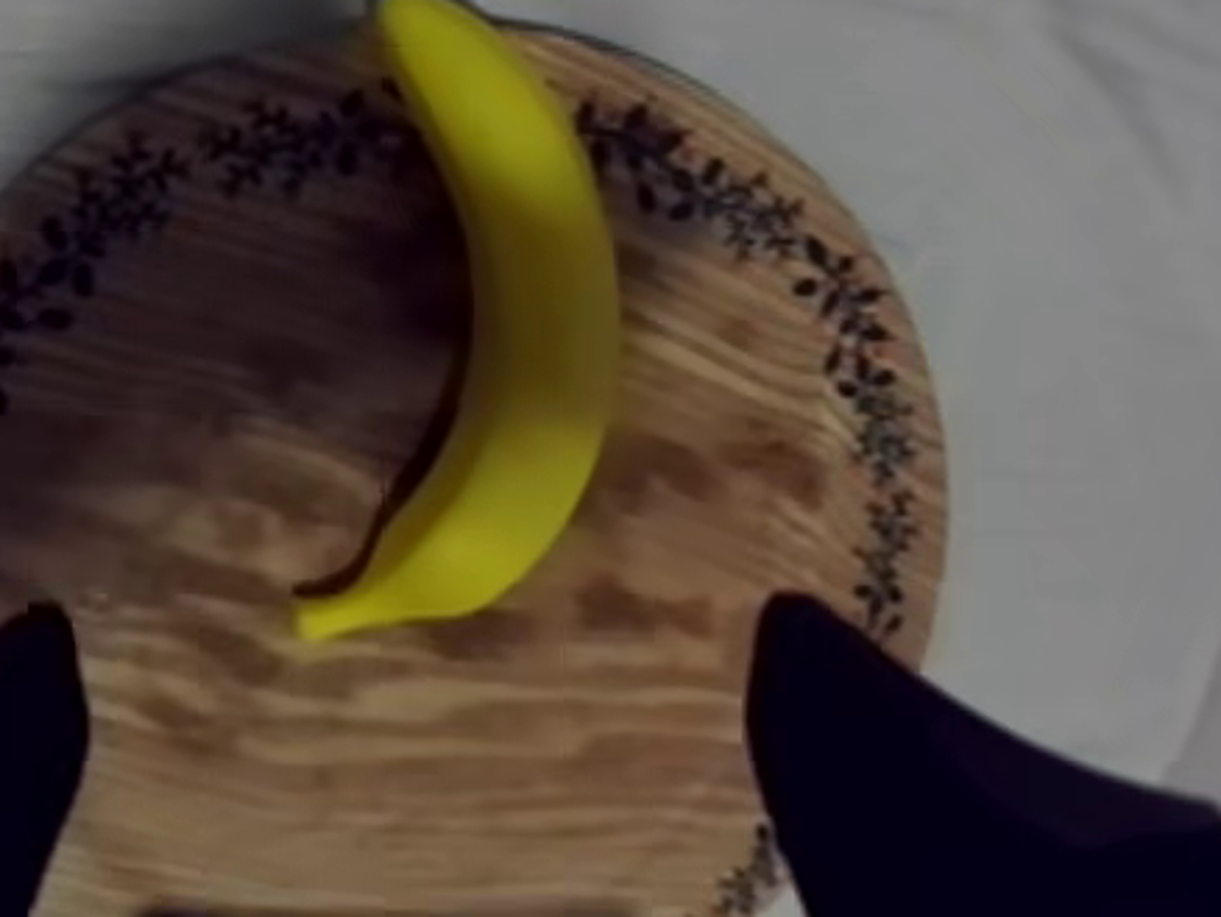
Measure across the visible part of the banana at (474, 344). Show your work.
Real span: about 12.8 cm
Edge pixels: (441, 616), (511, 43)
Span in pixels = sqrt((511 - 441)^2 + (616 - 43)^2) = 577 px
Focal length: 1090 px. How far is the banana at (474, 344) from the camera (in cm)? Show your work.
Depth = focal length * real span / span in pixels = 1090 * 12.8 / 577 = 24.2 cm
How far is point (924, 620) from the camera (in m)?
0.303
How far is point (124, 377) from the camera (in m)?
0.232
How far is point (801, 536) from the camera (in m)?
0.288
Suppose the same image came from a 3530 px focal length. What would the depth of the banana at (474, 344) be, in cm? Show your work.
Depth = focal length * real span / span in pixels = 3530 * 12.8 / 577 = 78.3 cm
